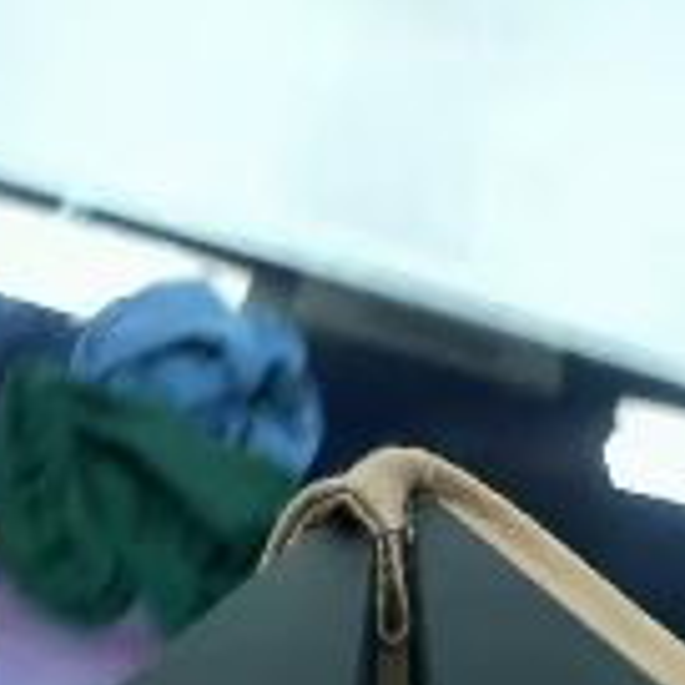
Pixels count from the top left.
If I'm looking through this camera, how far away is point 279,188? ~49.3 in
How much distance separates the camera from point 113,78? ~49.6 in
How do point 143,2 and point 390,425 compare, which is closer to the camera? point 390,425
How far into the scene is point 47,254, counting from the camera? ~41.9 in
